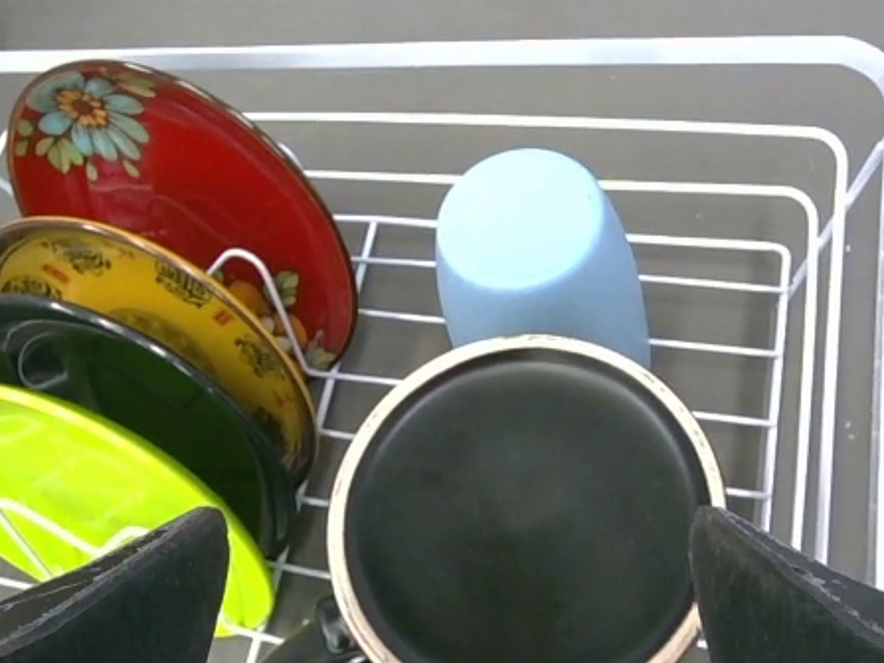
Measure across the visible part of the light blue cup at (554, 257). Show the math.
Physical size ≈ 6.3 cm
Edge pixels: (438, 257), (631, 257)
Size in the image = 631 − 438 = 193 px
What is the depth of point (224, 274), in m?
0.333
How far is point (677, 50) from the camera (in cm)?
26.1
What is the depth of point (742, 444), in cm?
32.0
